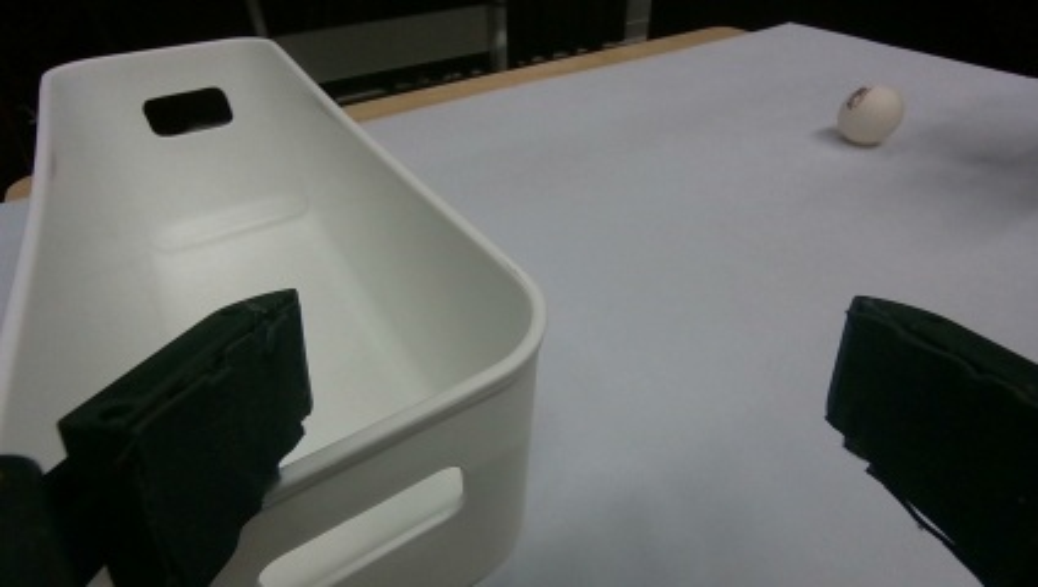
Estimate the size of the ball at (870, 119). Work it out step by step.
Real size: about 4.0 cm
Edge pixels: (870, 86), (870, 145)
Apparent size = 145 - 86 = 59 px
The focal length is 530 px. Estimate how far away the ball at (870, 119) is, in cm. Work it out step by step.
Depth = focal length * real size / apparent size = 530 * 4.0 / 59 = 35.9 cm
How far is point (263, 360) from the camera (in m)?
0.074
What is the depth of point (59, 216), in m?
0.160
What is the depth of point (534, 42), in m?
1.624
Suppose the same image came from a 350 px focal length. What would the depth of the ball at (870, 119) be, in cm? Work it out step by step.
Depth = focal length * real size / apparent size = 350 * 4.0 / 59 = 23.7 cm
